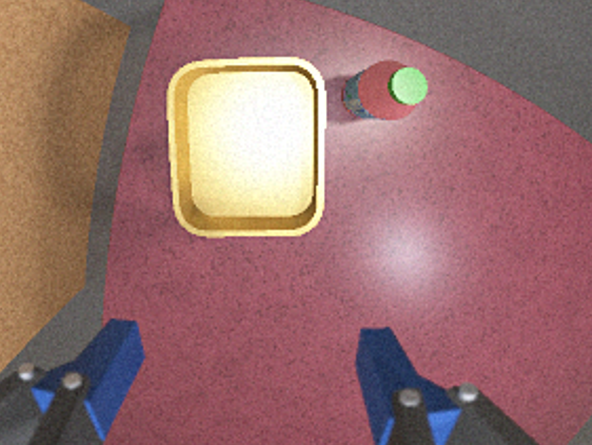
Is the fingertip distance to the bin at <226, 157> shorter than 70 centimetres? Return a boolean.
True
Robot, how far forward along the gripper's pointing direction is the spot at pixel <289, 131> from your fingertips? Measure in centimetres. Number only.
35.6
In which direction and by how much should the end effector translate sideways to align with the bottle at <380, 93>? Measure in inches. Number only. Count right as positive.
+3.7
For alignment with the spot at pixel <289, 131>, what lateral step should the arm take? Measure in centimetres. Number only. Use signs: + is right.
+1.9
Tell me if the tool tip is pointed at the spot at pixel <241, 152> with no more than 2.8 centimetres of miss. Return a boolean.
False
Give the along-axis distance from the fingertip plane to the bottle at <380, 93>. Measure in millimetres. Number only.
220
